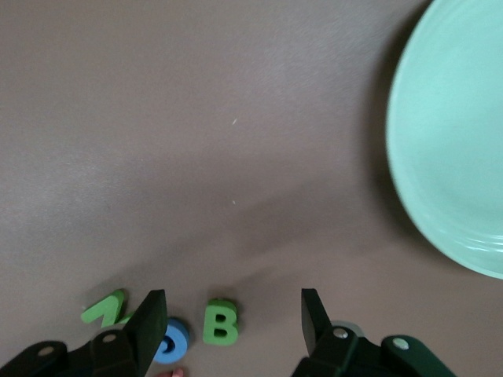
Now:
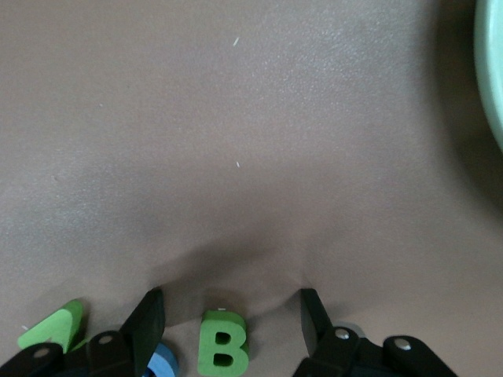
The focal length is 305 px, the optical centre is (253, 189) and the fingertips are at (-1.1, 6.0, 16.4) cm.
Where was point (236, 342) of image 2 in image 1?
[230, 321]
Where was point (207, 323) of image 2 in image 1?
[209, 308]
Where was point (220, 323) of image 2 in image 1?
[218, 308]
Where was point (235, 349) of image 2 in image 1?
[229, 326]
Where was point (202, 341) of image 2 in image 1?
[206, 320]
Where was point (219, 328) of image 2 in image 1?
[218, 311]
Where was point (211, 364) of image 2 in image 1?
[212, 336]
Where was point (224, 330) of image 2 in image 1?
[221, 313]
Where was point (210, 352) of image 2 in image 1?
[211, 327]
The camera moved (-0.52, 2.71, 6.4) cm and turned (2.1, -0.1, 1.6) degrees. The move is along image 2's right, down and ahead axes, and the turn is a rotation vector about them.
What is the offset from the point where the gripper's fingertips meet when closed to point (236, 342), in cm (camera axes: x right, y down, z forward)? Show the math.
In image 1: (230, 321)
Lens distortion: small
With the camera's turn undone = (230, 321) rotated by (-2.1, 0.1, -1.6) degrees = (234, 335)
Disparity in y = 335 - 342 = -7 px, too small to triangulate
Estimated depth ~ 14.6 cm
Right of the camera = (x - centre x) * depth / focal length = (236 - 253) * 14.6 / 305 = -0.8 cm
Down from the camera = (y - centre y) * depth / focal length = (342 - 189) * 14.6 / 305 = 7.3 cm
From the fingertips = (right, down, depth) - fingertips = (-0.8, 7.3, 14.6) - (-1.1, 6.0, 16.4) = (0.3, 1.3, -1.8) cm
If I closed now, would that point be between the fingertips? maybe
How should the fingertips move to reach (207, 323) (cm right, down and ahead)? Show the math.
In image 1: (209, 308)
Lens distortion: small
With the camera's turn undone = (209, 308) rotated by (-2.1, 0.1, -1.6) degrees = (212, 322)
Disparity in x = 212 - 207 = 5 px, too small to triangulate
Estimated depth ~ 14.5 cm
Right of the camera = (x - centre x) * depth / focal length = (207 - 253) * 14.5 / 305 = -2.2 cm
Down from the camera = (y - centre y) * depth / focal length = (323 - 189) * 14.5 / 305 = 6.4 cm
From the fingertips = (right, down, depth) - fingertips = (-2.2, 6.4, 14.5) - (-1.1, 6.0, 16.4) = (-1.1, 0.4, -1.9) cm
If I closed now, would that point be between the fingertips? yes
